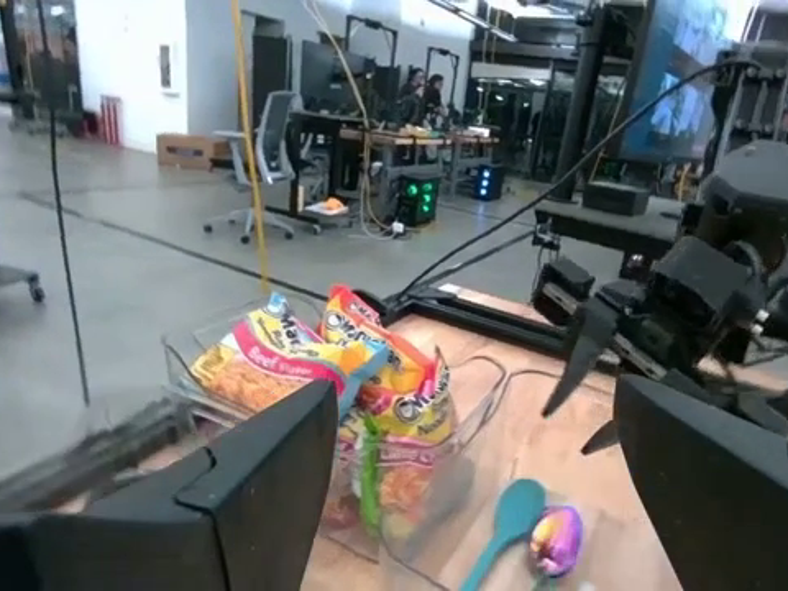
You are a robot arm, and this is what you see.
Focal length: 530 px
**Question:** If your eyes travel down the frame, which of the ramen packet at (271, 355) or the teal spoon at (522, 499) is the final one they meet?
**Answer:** the teal spoon

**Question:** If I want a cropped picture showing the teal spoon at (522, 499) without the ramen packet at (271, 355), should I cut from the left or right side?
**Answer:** left

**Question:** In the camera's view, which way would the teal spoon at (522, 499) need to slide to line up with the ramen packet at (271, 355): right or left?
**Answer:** left

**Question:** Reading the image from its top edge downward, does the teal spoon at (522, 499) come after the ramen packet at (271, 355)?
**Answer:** yes

